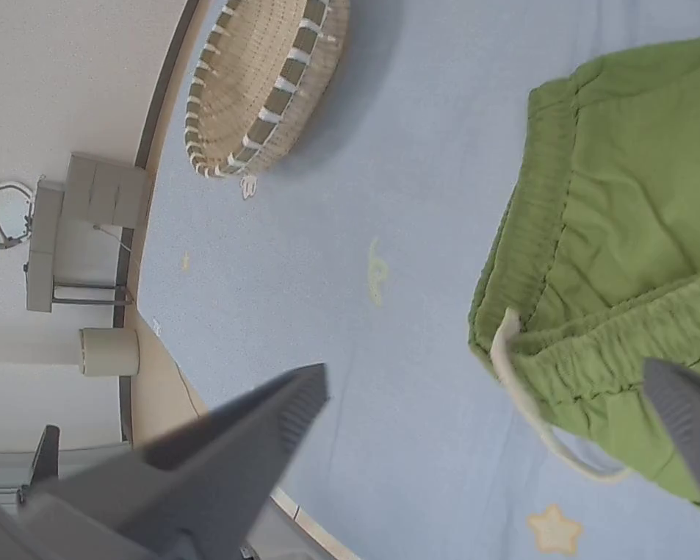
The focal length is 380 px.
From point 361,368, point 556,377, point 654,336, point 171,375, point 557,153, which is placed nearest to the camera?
point 654,336

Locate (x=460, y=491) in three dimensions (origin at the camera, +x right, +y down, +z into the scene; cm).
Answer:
(6.7, 15.2, 25.4)

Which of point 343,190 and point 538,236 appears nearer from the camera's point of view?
point 538,236

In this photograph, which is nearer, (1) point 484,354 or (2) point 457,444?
(1) point 484,354

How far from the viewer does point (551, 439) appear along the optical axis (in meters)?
0.190

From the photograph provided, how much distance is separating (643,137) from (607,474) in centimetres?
18.9

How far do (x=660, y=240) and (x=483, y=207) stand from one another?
0.121m

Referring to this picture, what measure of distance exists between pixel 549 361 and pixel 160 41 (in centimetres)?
345.2

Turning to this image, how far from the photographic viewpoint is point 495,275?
190 millimetres

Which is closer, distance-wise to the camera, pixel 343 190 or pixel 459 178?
pixel 459 178

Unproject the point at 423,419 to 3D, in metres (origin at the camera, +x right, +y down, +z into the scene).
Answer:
(0.048, 0.102, 0.276)

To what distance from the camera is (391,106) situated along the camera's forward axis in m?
0.297

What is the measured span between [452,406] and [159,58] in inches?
132.52

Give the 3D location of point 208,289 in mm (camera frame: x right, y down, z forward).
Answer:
(-201, 18, 559)

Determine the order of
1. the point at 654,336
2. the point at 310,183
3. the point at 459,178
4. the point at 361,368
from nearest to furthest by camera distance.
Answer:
the point at 654,336 < the point at 459,178 < the point at 361,368 < the point at 310,183

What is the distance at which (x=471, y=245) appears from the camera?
0.794 feet

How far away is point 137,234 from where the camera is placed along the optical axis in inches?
110.10

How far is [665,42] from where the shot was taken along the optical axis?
12.6 centimetres

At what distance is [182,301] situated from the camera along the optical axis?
2.099 ft

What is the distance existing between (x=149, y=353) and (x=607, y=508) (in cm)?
287.1

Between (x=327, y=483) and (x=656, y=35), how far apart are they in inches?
17.54

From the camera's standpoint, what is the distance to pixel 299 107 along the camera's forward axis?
1.020 ft

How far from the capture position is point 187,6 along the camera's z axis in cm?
260.6
